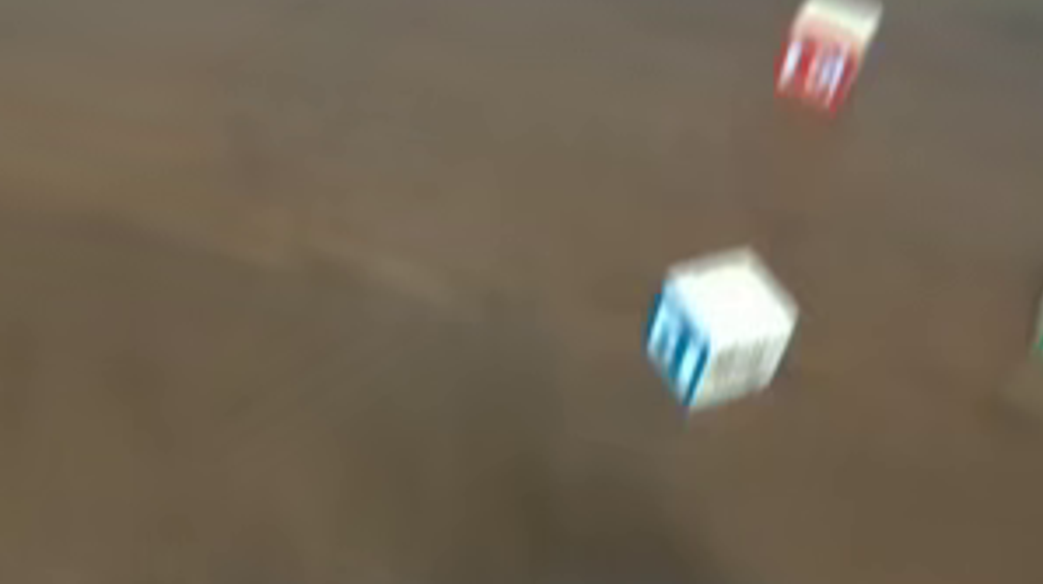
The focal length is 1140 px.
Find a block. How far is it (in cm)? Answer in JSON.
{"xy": [722, 319], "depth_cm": 33.1}
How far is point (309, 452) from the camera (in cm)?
32.1
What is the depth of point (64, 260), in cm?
36.4
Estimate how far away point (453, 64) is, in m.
0.461
